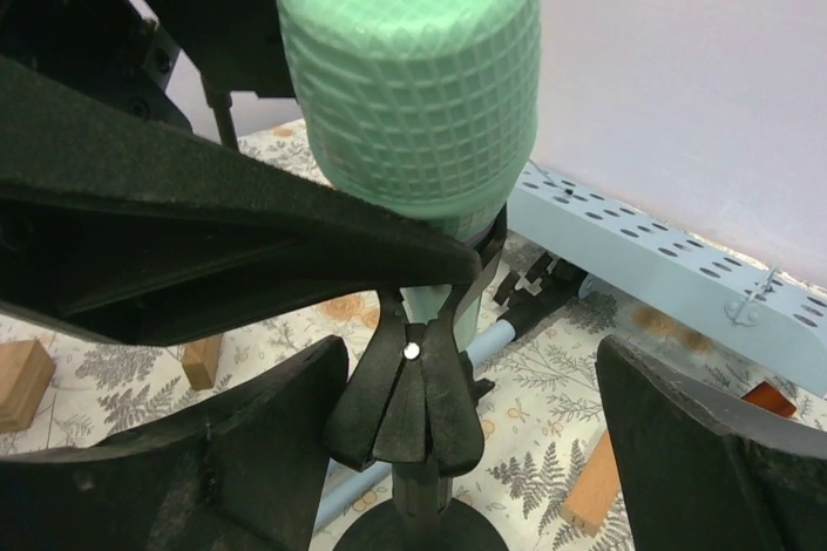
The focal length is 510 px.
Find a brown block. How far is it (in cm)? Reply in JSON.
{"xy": [14, 369], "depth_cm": 34.2}
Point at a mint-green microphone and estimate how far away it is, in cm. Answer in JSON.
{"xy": [415, 67], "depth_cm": 6.6}
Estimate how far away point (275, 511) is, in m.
0.096
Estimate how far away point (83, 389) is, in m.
0.370
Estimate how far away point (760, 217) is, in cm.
54.9
